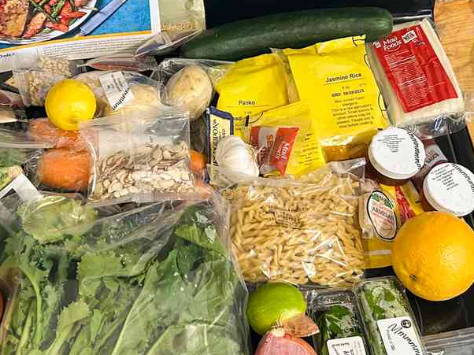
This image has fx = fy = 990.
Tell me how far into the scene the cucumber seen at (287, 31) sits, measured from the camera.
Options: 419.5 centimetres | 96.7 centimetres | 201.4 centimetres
96.7 centimetres

